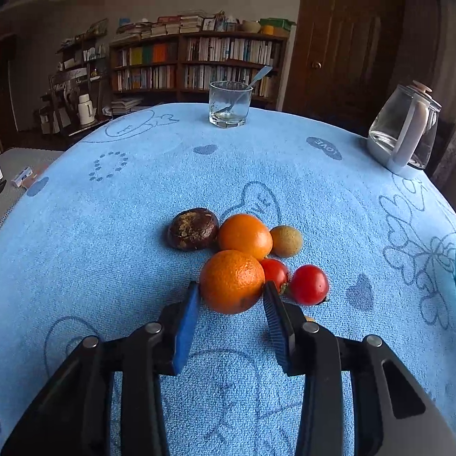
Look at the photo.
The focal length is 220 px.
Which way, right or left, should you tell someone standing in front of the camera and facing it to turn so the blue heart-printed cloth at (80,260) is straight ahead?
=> right
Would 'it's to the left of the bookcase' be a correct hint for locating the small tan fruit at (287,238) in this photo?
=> no
